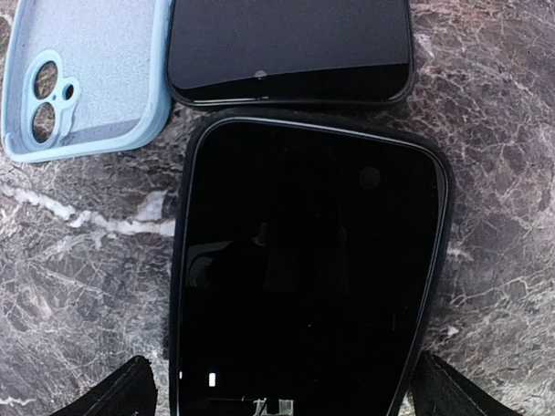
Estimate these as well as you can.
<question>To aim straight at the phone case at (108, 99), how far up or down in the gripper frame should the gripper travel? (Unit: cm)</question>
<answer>Up by 8.5 centimeters</answer>
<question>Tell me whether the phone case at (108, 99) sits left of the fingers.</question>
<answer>Yes</answer>
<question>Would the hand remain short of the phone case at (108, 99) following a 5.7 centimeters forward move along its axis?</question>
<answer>No</answer>
